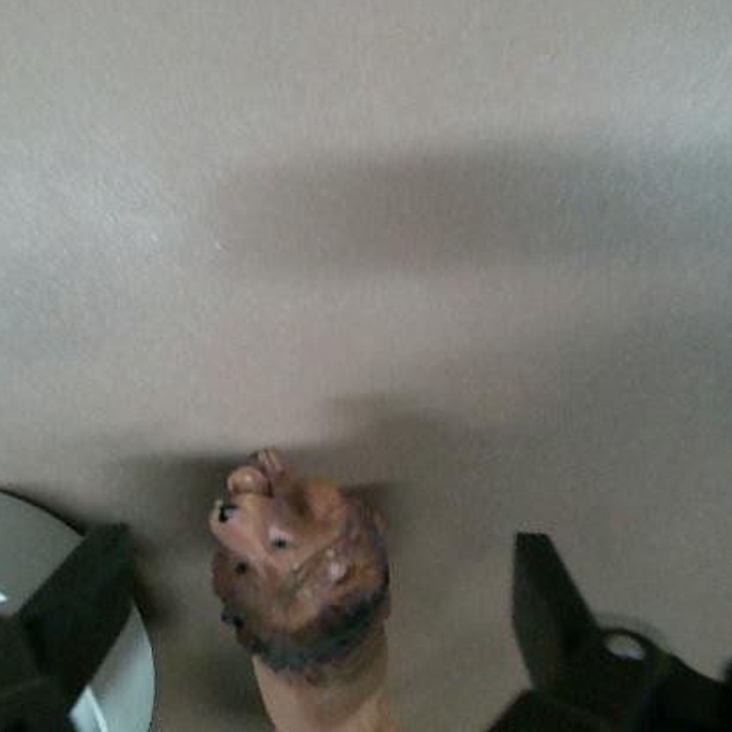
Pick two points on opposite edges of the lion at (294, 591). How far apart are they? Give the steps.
True span: about 3.2 cm
Edge pixels: (215, 593), (388, 589)
Apparent span = sqrt((388 - 215)^2 + (593 - 589)^2) = 173 px
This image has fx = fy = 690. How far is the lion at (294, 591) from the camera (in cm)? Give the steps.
Distance = focal length * true span / apparent span = 690 * 3.2 / 173 = 12.8 cm
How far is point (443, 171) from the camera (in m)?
0.179
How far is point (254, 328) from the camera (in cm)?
18.2
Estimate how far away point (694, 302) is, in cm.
18.8
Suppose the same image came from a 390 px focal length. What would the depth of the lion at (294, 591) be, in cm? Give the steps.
Distance = focal length * true span / apparent span = 390 * 3.2 / 173 = 7.2 cm
